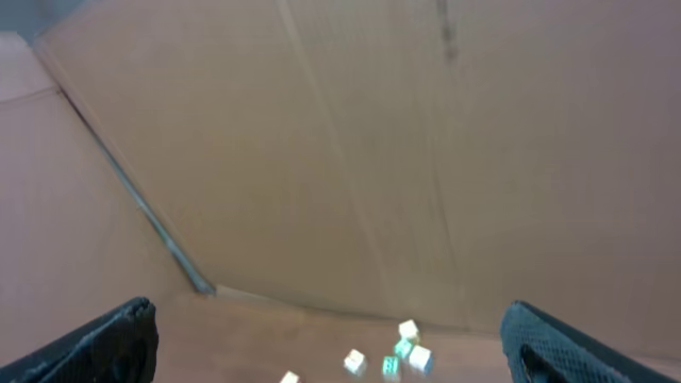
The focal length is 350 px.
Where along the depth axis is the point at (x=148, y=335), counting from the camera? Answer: It's about 0.09 m away.
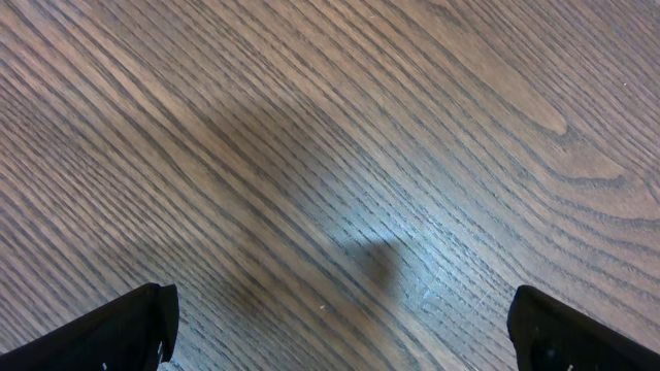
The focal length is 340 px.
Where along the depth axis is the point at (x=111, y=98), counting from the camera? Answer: It's about 0.14 m away.
